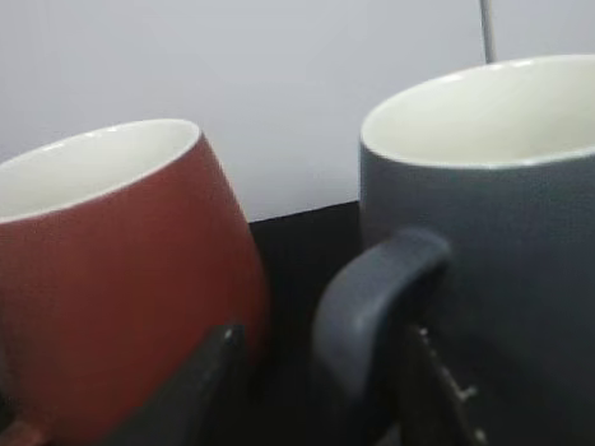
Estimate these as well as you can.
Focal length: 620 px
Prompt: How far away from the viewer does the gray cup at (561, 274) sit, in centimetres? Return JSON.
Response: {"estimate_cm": 11.7}

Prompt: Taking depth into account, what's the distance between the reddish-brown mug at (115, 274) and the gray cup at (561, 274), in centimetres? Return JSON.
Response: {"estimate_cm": 11.1}

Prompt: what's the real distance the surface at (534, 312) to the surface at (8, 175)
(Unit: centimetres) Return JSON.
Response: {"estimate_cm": 17.7}

